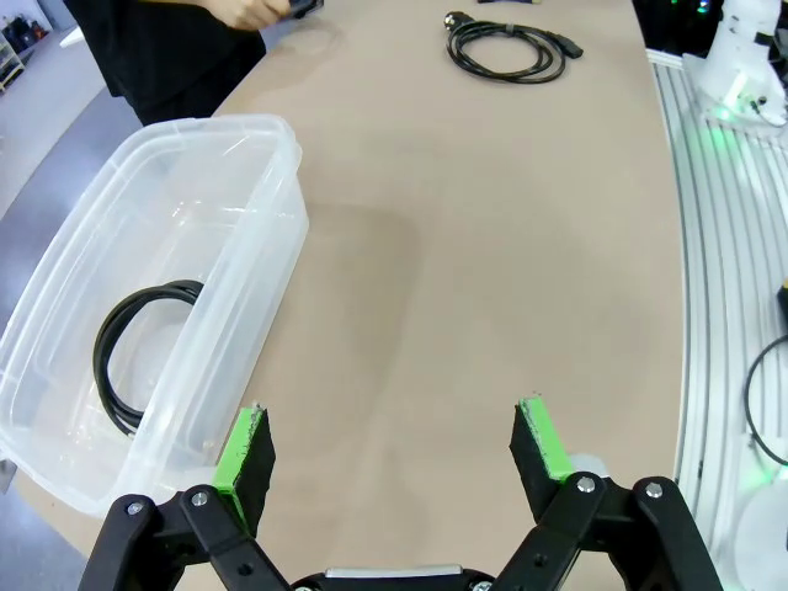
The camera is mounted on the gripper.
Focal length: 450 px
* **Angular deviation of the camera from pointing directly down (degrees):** 31
